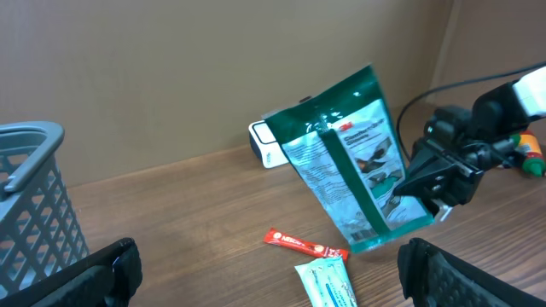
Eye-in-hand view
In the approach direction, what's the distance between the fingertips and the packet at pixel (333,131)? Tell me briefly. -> About 8.3 inches, forward only.
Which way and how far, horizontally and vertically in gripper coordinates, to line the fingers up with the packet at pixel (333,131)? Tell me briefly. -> Shift 2.6 inches to the right and 1.5 inches down.
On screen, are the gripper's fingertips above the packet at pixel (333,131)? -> No.
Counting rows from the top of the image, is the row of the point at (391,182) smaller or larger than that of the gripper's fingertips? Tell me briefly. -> The row number is smaller for the point at (391,182).
